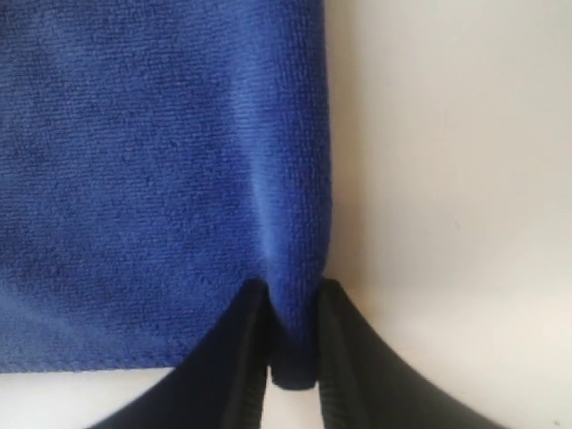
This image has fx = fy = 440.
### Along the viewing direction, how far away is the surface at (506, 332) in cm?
about 12.0 cm

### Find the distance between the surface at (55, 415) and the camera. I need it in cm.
about 13.7 cm

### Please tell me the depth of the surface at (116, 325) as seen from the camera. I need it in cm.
about 12.3 cm

